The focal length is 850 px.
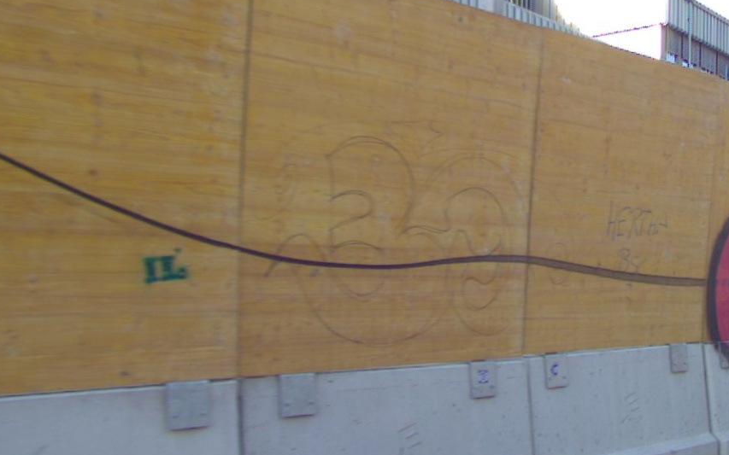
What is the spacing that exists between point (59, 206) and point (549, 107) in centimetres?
302

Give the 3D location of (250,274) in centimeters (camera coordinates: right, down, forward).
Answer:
(-55, 22, 422)

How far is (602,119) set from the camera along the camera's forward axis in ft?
18.4

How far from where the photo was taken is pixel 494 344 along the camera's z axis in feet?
16.9

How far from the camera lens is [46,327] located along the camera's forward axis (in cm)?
364

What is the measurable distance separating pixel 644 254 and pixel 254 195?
3.14 m

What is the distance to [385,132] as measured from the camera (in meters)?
4.64

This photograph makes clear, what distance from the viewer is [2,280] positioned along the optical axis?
3.57m

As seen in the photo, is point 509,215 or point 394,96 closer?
point 394,96

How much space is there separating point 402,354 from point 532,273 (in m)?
1.14

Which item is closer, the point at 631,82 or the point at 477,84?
the point at 477,84

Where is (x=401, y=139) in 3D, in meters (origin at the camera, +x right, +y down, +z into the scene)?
(0.21, -0.47, 4.72)

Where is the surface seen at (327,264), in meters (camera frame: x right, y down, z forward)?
(-0.18, 0.19, 4.46)

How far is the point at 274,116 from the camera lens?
424 cm

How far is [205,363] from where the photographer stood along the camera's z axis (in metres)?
4.03

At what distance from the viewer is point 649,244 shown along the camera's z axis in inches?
236

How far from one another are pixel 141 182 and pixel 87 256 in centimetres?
39

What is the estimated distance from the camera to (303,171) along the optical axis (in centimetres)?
435

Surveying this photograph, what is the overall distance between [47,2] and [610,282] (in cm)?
388

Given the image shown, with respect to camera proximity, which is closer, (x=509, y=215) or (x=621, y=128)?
(x=509, y=215)

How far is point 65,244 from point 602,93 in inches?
140

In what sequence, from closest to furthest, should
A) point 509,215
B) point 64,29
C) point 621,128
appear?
point 64,29 → point 509,215 → point 621,128

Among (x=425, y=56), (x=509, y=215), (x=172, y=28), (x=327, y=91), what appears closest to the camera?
(x=172, y=28)
